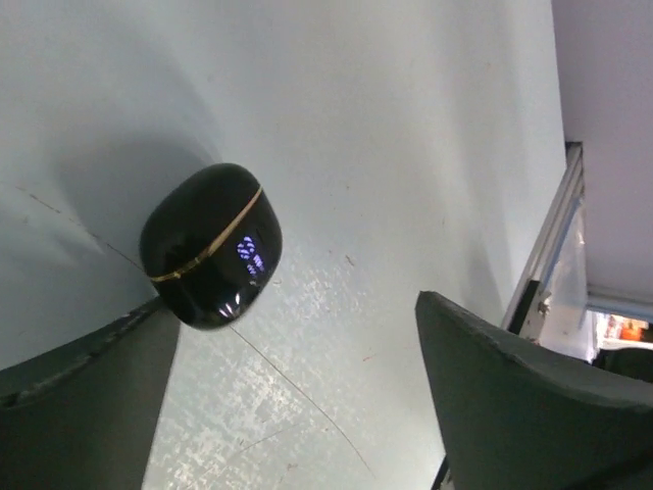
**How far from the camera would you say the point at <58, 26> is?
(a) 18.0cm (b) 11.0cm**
b

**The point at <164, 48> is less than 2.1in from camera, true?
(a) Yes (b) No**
b

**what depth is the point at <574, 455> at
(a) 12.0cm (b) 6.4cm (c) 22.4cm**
b

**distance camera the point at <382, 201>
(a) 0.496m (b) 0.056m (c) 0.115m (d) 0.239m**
d

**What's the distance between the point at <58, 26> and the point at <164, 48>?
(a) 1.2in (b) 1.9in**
a

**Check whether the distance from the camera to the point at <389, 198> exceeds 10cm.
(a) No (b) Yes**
b

